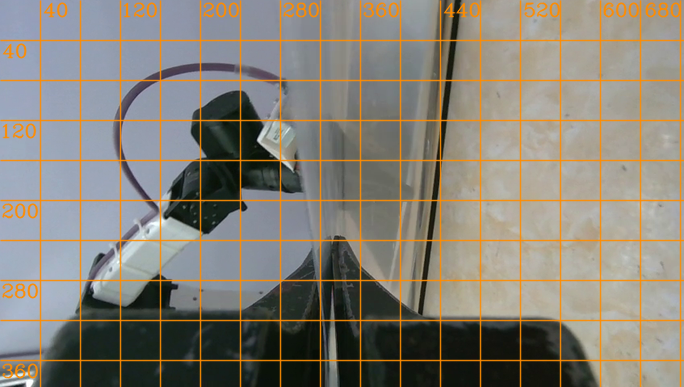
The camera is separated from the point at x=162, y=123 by seventy-nine centimetres.
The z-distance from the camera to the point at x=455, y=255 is thirty-five centimetres.
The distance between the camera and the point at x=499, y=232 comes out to twenty-nine centimetres.
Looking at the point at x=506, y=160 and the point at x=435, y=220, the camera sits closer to the point at x=506, y=160.
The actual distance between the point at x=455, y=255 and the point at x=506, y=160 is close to twelve centimetres.
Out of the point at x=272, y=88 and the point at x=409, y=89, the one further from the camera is the point at x=272, y=88.
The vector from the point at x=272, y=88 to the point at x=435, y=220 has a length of fifty-nine centimetres.
